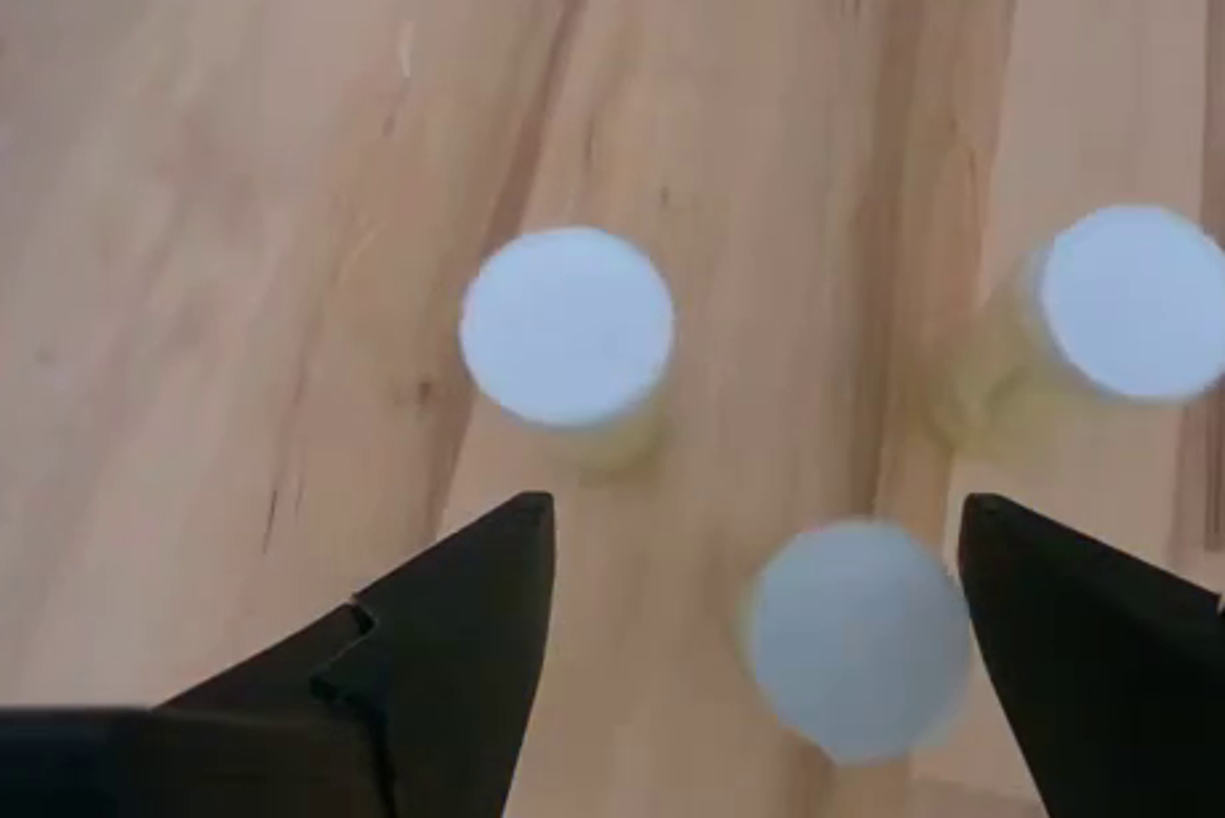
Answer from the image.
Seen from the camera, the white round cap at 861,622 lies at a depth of ten centimetres.
